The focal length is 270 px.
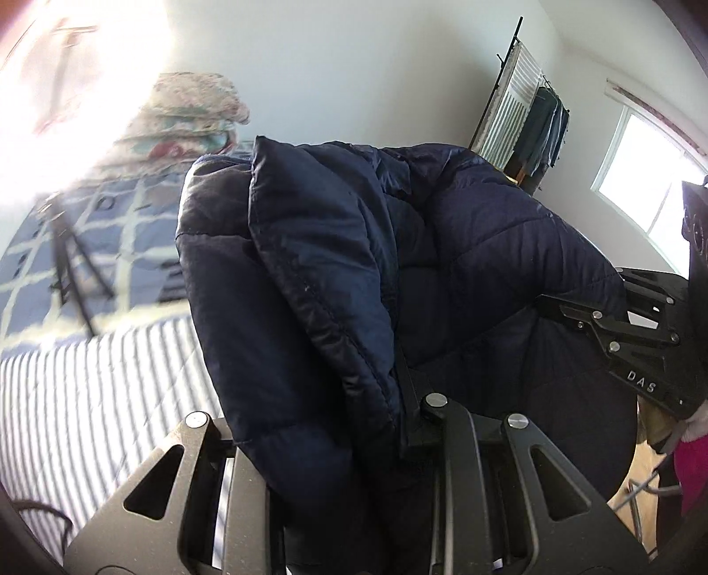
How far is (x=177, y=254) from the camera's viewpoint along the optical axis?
1.477 feet

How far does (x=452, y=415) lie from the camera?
0.07 metres

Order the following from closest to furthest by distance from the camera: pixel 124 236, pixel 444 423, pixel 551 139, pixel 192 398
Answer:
pixel 444 423, pixel 192 398, pixel 124 236, pixel 551 139

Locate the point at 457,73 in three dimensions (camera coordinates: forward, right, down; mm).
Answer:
(1421, 726, -1468)

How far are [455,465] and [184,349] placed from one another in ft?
1.22

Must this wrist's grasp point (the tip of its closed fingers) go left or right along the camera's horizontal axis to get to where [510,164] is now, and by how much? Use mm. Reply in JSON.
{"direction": "right", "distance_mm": 1316}

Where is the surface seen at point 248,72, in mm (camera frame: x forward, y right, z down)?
(942, -511, -991)

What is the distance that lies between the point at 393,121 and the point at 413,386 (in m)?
1.82

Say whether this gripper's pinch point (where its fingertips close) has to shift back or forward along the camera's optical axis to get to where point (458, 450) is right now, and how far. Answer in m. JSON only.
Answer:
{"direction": "back", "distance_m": 0.075}

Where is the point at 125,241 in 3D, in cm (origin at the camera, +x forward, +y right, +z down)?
(42.0, -48.9, -8.1)

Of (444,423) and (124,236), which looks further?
(124,236)

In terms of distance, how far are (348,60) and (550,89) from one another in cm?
173.6

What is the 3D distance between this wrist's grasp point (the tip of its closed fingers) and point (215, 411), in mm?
247

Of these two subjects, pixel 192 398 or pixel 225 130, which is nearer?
pixel 192 398

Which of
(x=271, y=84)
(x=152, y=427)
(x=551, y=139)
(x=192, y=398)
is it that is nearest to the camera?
(x=152, y=427)

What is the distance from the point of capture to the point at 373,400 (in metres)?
0.07

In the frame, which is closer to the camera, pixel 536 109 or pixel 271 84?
pixel 271 84

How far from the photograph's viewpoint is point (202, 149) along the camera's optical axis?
698 millimetres

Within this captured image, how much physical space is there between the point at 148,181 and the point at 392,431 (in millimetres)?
928

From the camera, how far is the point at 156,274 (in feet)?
1.30

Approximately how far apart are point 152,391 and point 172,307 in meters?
0.15

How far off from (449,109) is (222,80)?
1.64 meters

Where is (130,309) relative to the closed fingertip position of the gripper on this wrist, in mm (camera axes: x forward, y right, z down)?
(190, -357, 13)

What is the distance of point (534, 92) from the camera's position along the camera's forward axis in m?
1.41

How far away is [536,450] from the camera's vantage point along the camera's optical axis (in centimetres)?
5.0

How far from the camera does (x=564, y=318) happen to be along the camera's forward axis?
13.5 centimetres

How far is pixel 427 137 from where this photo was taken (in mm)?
1743
